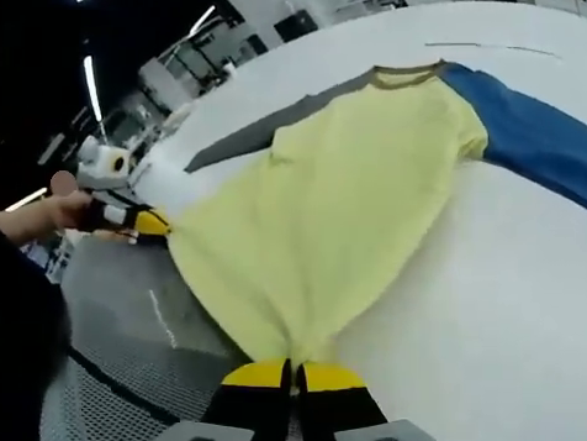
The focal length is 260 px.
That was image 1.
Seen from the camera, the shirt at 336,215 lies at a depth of 21 centimeters.
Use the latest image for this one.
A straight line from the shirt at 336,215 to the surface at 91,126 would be 648 centimeters long.
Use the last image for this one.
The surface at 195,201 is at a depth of 45 centimeters.
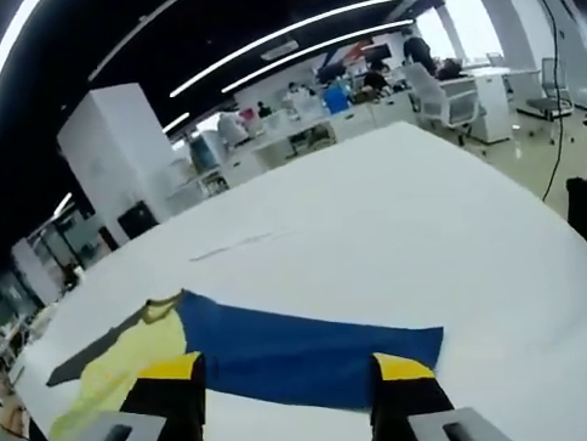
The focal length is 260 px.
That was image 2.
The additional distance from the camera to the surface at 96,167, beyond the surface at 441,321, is 234 centimeters.
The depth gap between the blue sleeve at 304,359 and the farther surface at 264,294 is 13 centimeters.
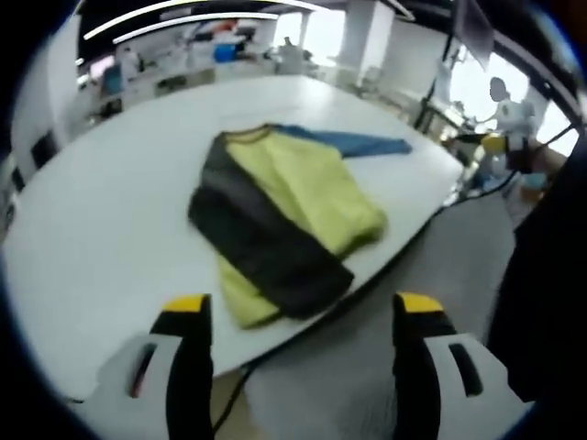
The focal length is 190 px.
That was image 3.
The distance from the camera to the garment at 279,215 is 28 centimeters.
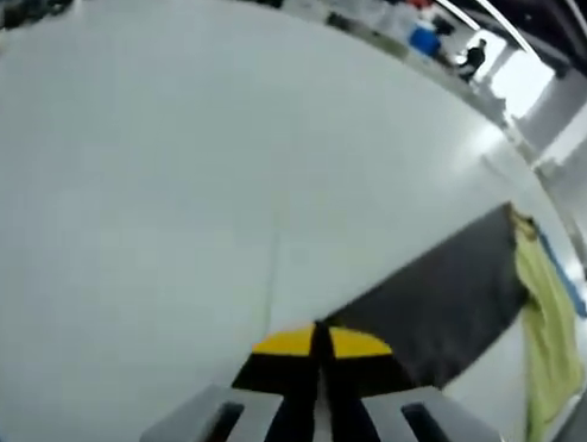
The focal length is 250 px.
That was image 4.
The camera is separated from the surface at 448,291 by 17 centimeters.
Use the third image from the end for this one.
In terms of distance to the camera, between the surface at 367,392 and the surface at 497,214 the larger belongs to the surface at 497,214.
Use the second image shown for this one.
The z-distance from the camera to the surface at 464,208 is 33 centimeters.
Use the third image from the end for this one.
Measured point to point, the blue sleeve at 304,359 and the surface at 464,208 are 31 centimeters apart.
